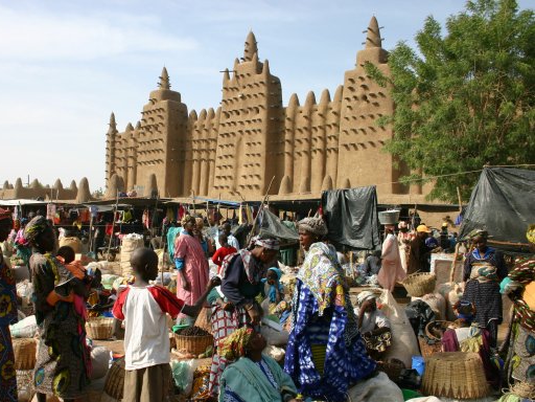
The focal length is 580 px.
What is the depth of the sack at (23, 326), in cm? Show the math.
Edges: (9, 326), (37, 326)
True size ≈ 30.3 cm
Apparent size = 37 − 9 = 28 px
Depth = focal length × true size / apparent size = 580 × 30.3 / 28 = 627.6 cm
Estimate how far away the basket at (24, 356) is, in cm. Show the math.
Edges: (24, 338), (24, 370)
True size ≈ 28.9 cm
Apparent size = 370 − 338 = 32 px
Depth = focal length × true size / apparent size = 580 × 28.9 / 32 = 523.8 cm
